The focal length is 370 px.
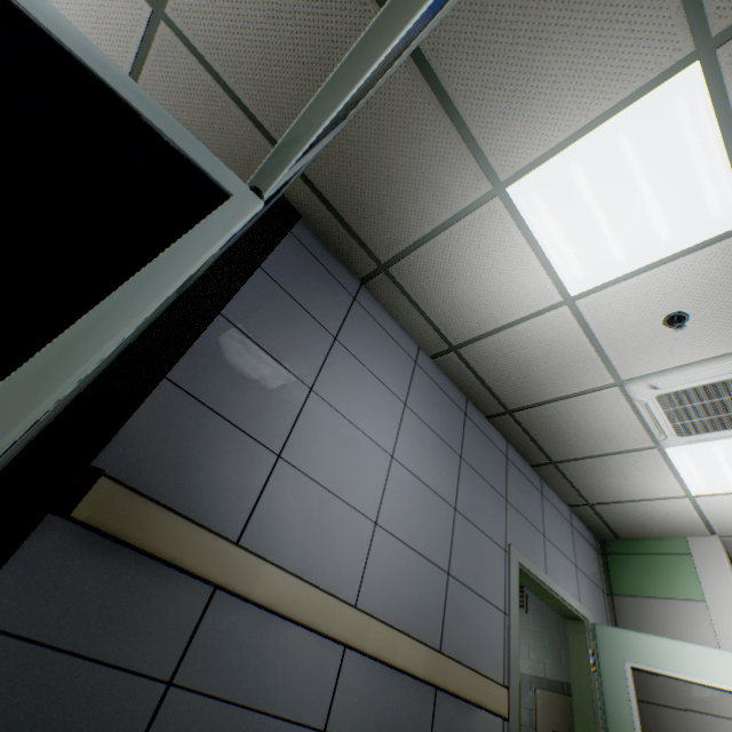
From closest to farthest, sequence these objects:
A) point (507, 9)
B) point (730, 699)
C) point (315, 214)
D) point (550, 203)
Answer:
point (507, 9) → point (550, 203) → point (315, 214) → point (730, 699)

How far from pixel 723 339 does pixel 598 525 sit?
3291 millimetres

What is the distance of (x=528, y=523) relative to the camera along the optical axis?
383 cm

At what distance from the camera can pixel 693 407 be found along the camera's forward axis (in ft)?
9.92

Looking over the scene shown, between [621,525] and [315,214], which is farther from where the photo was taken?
[621,525]

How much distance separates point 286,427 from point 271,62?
2.12 metres

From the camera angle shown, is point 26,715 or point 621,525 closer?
point 26,715

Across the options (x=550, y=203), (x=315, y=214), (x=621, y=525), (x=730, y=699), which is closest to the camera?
(x=550, y=203)

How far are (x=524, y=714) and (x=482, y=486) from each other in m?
3.39

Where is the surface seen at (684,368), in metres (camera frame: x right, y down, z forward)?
(2.46, 0.02, 2.83)

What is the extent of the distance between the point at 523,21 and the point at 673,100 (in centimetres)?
84

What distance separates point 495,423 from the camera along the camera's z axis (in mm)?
3934

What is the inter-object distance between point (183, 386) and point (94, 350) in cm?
101

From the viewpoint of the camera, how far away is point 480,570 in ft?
9.73

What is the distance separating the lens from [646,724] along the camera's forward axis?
379cm

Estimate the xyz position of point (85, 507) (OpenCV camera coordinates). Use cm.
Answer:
(-101, 51, 131)

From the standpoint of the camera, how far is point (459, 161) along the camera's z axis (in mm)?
2244

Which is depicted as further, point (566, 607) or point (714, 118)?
point (566, 607)

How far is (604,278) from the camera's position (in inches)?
99.0

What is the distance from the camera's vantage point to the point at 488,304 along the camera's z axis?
2908mm

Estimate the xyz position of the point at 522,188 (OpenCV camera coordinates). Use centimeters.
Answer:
(96, -110, 226)

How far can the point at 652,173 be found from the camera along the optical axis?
2.03 metres

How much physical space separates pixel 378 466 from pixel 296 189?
2055 mm
